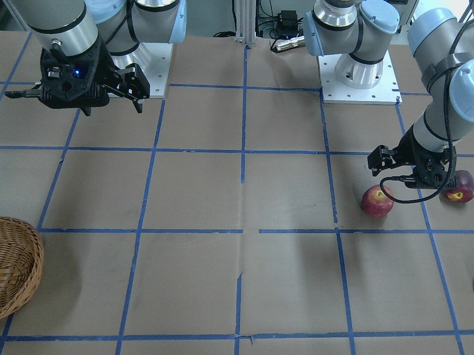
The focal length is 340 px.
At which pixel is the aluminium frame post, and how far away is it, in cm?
(245, 10), 109.0 cm
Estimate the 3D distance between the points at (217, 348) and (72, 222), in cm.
46.3
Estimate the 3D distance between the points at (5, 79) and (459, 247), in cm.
138.9
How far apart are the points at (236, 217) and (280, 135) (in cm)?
28.9
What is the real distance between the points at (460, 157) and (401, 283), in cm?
43.6
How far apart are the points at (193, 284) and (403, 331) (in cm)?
47.8
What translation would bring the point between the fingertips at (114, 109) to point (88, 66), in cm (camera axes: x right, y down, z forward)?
3.8, -2.5, -16.3
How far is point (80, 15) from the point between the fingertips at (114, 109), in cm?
22.0
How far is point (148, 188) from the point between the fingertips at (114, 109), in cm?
30.7
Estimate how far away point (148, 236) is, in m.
0.83
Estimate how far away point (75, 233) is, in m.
0.83
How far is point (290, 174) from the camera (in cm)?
94.0
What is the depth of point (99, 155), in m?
0.94
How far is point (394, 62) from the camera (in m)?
1.17
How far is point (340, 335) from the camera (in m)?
0.74
